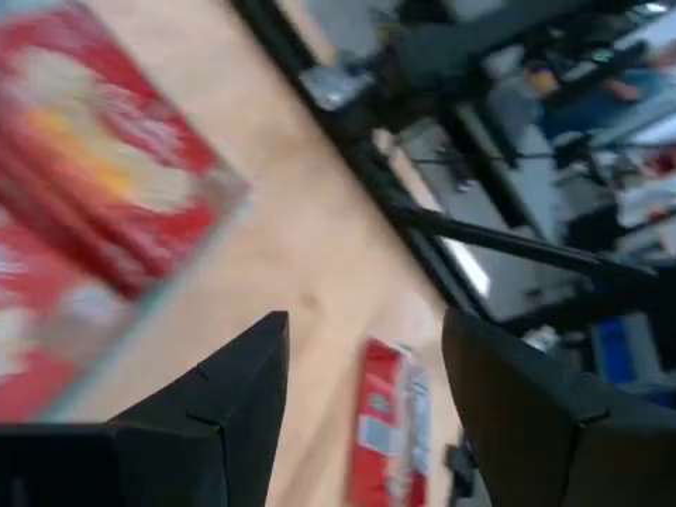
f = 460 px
Question: checking depth order, the surface at [195, 197] or the surface at [334, 64] nearer the camera?
Answer: the surface at [195, 197]

Question: Find which of the surface at [171, 397] and the surface at [466, 344] lies farther from the camera.
Answer: the surface at [466, 344]

Question: Of the two, the surface at [524, 168] and the surface at [151, 372], which one is farther back?
Answer: the surface at [524, 168]

Question: Give me the range from the camera to the surface at [111, 144]. Answer in centimeters.
Answer: approximately 25.8 centimetres

